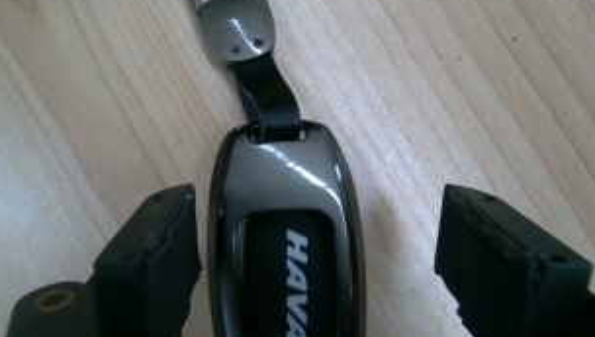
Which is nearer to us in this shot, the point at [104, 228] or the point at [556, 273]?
The point at [556, 273]

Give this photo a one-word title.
Keychain

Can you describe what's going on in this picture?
A glossy dark key fob with pale lettering on its black center lies on a light wood-grain surface. A short black strap links it to a metal piece at the top of the view. Two black gripper fingers stand on either side of it, not touching it.

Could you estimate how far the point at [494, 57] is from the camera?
13.5 cm

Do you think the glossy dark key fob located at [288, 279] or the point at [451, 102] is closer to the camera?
The glossy dark key fob located at [288, 279]

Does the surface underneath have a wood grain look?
Yes, it does.

